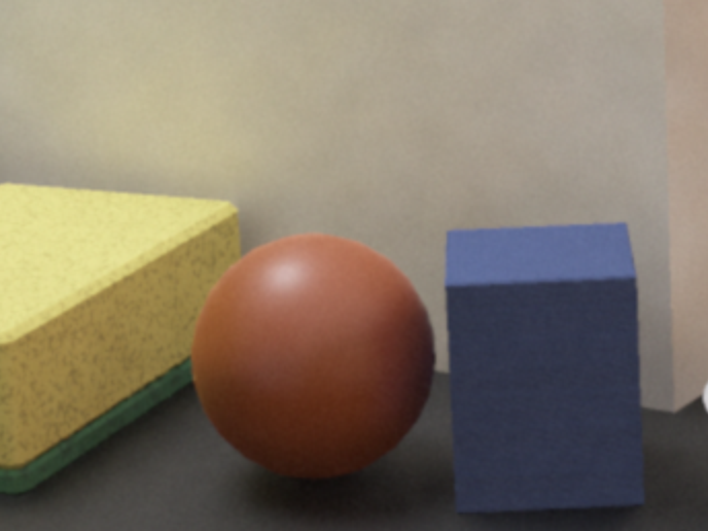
For my depth test, please say which of point (x=186, y=369) and the block near (x=544, y=367) is the farther object.
Answer:
point (x=186, y=369)
What's the range from the camera to point (x=77, y=342)? [cm]
Answer:
68.1
Give an estimate of the distance between point (x=66, y=379) and the block near (x=544, y=367). [cm]
Answer:
12.2
What depth would a depth sensor at the camera report for point (x=478, y=400)? [cm]
Answer:
62.9
Compute the norm of the vector from point (x=29, y=357) to point (x=215, y=190). [cm]
Answer:
11.2
Point (x=19, y=81) or point (x=66, y=379): which one is nearer the camera?
Answer:
point (x=66, y=379)
